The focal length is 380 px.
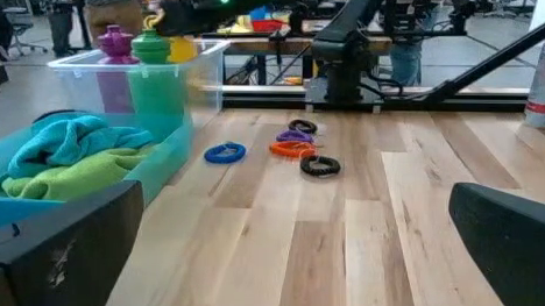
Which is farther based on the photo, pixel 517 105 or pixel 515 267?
pixel 517 105

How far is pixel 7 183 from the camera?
424mm

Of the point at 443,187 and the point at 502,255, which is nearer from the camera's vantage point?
the point at 502,255

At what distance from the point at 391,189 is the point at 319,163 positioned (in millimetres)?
108

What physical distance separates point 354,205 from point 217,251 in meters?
0.17

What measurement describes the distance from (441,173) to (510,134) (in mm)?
218

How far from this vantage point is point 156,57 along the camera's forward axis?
22.78 inches

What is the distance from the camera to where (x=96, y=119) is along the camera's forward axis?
1.599ft

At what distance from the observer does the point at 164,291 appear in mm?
332

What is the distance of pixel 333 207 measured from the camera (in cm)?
44.9

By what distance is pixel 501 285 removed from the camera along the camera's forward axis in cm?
8.8

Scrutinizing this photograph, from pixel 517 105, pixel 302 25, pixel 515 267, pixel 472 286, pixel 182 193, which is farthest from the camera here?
pixel 302 25

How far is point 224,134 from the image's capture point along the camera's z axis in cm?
66.2

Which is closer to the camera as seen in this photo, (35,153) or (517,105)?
(35,153)

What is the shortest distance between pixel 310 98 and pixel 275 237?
40.8cm

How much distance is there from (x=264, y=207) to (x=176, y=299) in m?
0.16

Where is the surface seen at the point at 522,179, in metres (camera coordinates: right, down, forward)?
(0.327, 0.035, 0.506)

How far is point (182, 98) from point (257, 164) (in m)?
0.16

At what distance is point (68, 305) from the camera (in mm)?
70

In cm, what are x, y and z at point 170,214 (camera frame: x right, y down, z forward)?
(-12.0, 7.2, 44.2)

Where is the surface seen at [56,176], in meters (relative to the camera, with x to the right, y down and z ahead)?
(-0.235, 0.025, 0.400)

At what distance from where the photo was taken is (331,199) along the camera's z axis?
46.5 centimetres

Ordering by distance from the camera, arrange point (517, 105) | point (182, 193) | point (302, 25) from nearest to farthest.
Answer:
point (182, 193) < point (517, 105) < point (302, 25)
